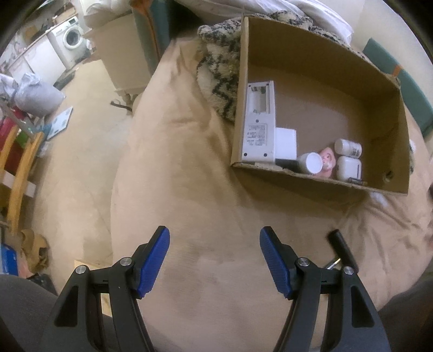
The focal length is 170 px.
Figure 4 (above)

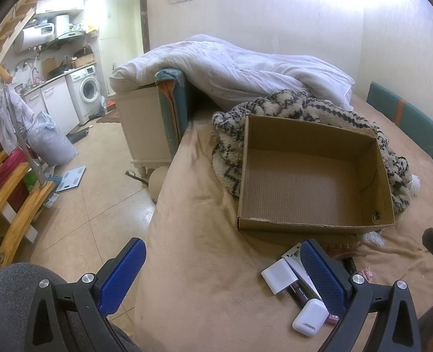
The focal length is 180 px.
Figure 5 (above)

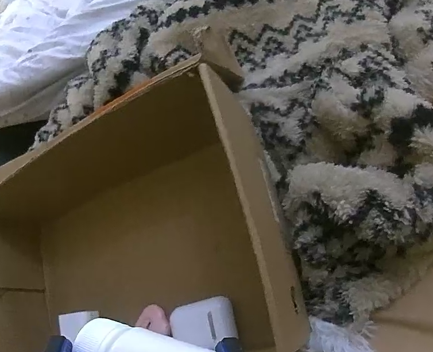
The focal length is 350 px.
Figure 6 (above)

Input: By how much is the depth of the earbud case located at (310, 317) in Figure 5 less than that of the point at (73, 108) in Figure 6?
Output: 28.5 centimetres
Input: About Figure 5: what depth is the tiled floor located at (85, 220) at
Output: ~87.0 centimetres
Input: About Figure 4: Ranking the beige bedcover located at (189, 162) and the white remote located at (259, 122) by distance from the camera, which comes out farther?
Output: the beige bedcover
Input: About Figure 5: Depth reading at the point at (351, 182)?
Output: ~33.2 centimetres
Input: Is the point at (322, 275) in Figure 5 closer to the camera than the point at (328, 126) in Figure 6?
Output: yes
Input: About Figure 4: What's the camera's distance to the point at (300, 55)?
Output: ~16.1 centimetres
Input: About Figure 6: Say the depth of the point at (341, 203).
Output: ~22.2 centimetres
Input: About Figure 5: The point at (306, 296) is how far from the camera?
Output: ~20.7 centimetres
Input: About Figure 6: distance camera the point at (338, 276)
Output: ~23.7 centimetres
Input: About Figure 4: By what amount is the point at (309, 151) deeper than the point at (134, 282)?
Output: ~15.2 centimetres
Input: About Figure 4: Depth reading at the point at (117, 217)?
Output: ~19.2 centimetres
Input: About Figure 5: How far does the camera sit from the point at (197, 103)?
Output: ~70.2 centimetres
